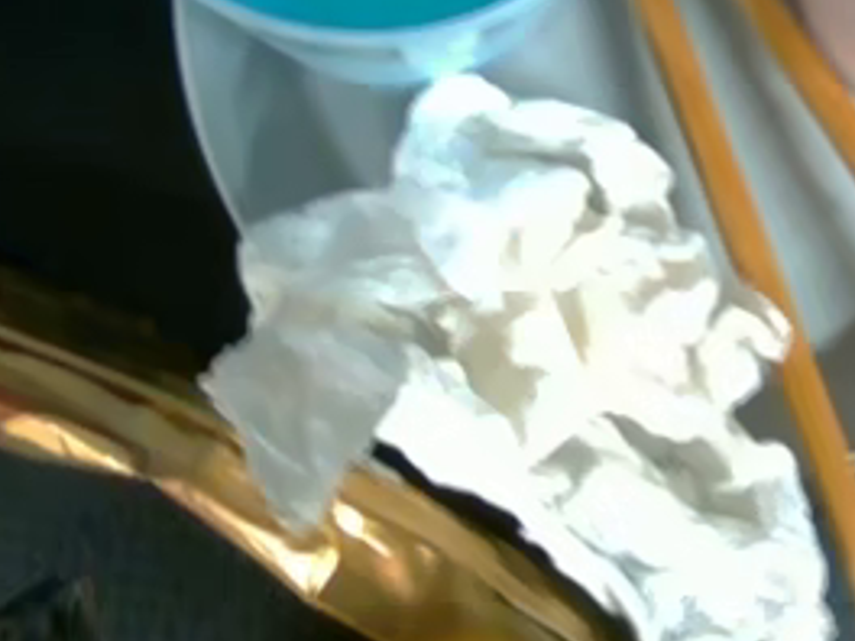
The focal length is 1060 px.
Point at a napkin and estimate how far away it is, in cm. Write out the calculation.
Location: (506, 328)
Edge pixels: (247, 234), (794, 462)
Size in pixels = √((794 − 247)² + (462 − 234)²) = 593 px
Physical size ≈ 9.9 cm
Depth = focal length × physical size ÷ size in pixels = 1060 × 9.9 ÷ 593 = 17.7 cm
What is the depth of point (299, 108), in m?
0.204
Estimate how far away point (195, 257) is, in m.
0.207
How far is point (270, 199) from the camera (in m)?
0.194
